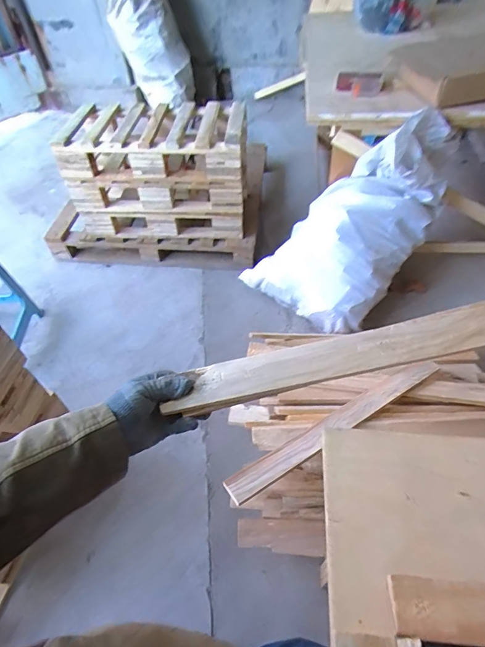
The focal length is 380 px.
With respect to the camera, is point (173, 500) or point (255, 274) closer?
point (173, 500)

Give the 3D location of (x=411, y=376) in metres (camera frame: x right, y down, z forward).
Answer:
(0.431, 0.136, 0.971)

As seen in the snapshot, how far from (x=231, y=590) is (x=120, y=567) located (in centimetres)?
28.0

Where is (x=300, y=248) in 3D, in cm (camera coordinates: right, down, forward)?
(20.3, -26.1, 133.2)

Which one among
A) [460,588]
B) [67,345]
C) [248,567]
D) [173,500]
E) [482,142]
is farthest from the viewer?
[482,142]

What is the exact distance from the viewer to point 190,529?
0.997m

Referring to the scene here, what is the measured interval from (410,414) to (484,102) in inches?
36.54

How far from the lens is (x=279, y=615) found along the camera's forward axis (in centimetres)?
86.2

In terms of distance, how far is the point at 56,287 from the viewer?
156.1cm

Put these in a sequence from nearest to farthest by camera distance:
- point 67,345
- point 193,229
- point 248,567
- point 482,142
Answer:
point 248,567 → point 67,345 → point 193,229 → point 482,142

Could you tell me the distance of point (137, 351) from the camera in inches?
53.88

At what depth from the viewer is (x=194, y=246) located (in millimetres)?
1611

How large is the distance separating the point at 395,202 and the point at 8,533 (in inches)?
48.98

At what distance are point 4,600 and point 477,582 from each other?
1.033 meters

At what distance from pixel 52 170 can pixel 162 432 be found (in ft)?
8.339

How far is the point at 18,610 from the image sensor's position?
2.934 ft

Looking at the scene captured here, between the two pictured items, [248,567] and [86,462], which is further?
[248,567]

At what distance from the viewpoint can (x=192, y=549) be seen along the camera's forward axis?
3.192 feet

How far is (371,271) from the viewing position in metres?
1.187

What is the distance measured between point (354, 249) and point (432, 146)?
15.35 inches

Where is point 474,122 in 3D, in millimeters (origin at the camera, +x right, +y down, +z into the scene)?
(689, -597, 1136)

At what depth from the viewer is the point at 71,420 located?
45.3 centimetres

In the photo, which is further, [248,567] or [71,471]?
[248,567]
